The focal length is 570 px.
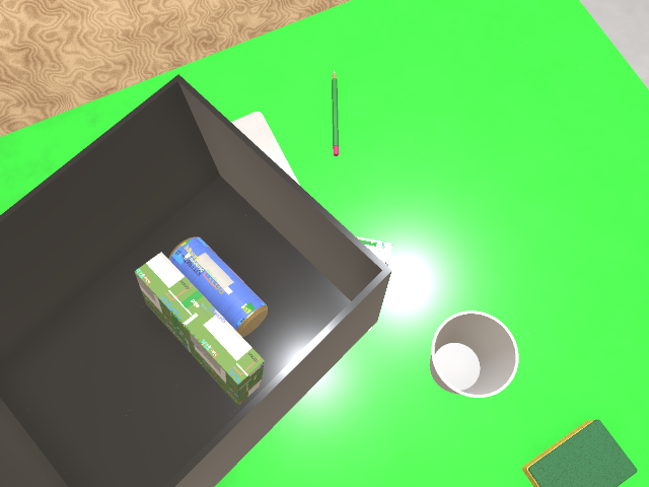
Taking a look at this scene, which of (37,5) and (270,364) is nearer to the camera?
(270,364)

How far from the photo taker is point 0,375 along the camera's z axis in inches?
27.79

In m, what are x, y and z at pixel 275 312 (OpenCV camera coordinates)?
(-0.062, 0.088, 0.723)

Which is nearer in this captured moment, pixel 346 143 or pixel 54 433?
pixel 54 433

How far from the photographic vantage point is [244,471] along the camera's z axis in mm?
664

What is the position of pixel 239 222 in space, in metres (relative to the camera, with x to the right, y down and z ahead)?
(-0.114, -0.028, 0.765)

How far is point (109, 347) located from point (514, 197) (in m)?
0.563

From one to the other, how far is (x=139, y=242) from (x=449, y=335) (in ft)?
1.363

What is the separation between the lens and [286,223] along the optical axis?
2.245 ft

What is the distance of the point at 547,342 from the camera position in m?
0.704

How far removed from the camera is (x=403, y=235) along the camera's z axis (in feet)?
2.480

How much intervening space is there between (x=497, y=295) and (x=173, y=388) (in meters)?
0.419

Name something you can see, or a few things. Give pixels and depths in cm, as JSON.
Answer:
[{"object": "can", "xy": [219, 285], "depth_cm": 68.2}, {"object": "sponge", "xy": [581, 461], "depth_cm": 63.0}, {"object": "cup", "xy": [474, 355], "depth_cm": 69.7}, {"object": "box", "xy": [201, 328], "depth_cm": 61.8}]

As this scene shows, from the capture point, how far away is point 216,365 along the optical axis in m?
0.620

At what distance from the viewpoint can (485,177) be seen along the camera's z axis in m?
0.781

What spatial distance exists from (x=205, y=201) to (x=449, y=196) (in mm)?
332

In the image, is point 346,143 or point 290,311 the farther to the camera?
point 346,143

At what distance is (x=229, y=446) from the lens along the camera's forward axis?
1.731ft
